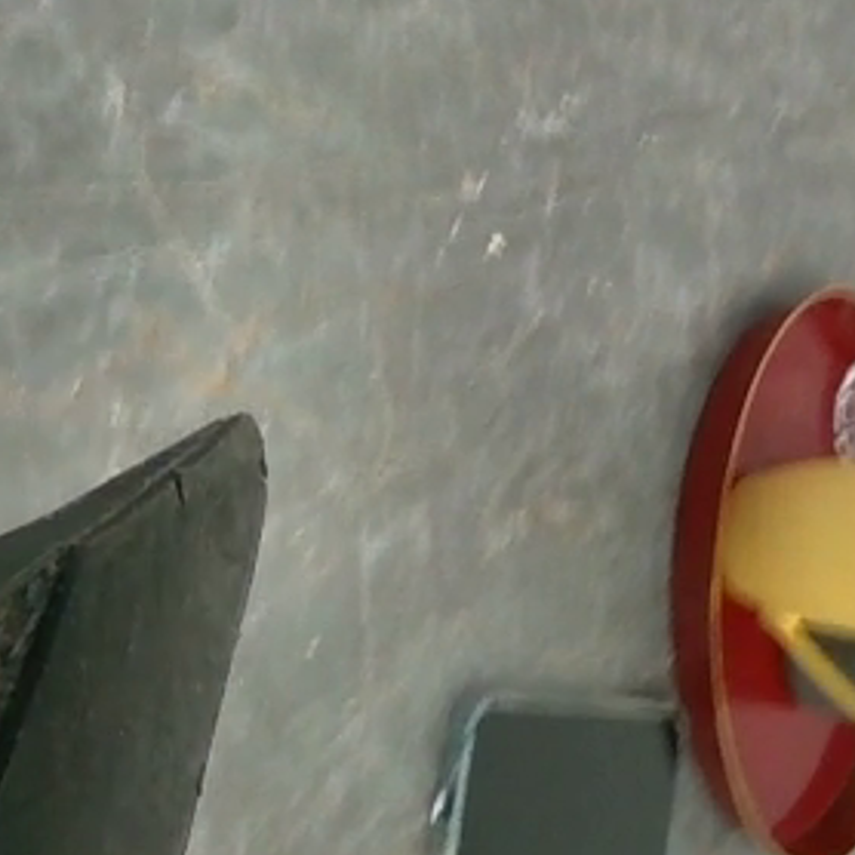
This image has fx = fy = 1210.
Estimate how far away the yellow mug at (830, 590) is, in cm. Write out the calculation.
Real size ≈ 11.6 cm
Edges: (811, 463), (851, 718)
Size in pixels = √((851 − 811)² + (718 − 463)²) = 258 px
Depth = focal length × real size / size in pixels = 1210 × 11.6 / 258 = 54.4 cm
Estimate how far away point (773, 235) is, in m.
0.643
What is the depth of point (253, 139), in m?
0.349
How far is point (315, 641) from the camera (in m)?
0.362
